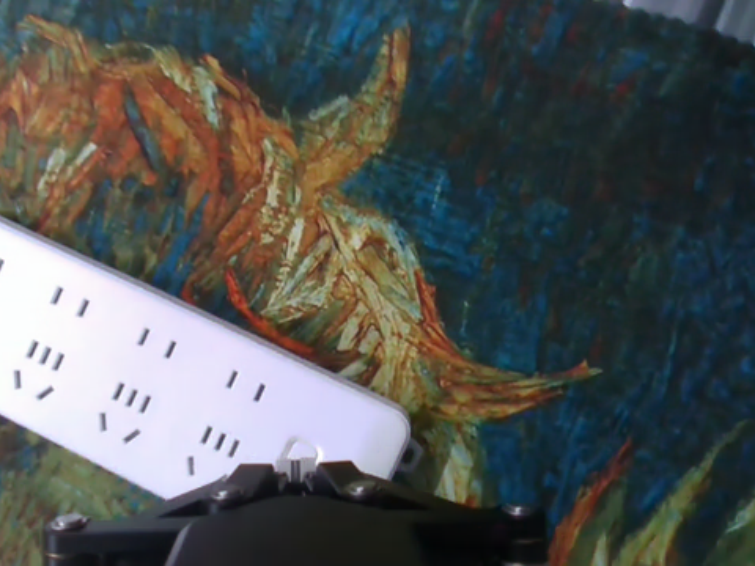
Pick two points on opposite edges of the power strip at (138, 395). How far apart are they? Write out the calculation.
Real size ~ 7.6 cm
Edges: (104, 467), (183, 303)
Apparent size = sqrt((183 - 104)**2 + (467 - 303)**2) = 182 px
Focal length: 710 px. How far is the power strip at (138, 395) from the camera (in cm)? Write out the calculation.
Depth = focal length * real size / apparent size = 710 * 7.6 / 182 = 29.6 cm
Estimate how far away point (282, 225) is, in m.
0.324
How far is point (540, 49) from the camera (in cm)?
31.4
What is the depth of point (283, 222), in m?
0.324
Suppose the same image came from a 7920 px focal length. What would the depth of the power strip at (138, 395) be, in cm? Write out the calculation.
Depth = focal length * real size / apparent size = 7920 * 7.6 / 182 = 330.7 cm
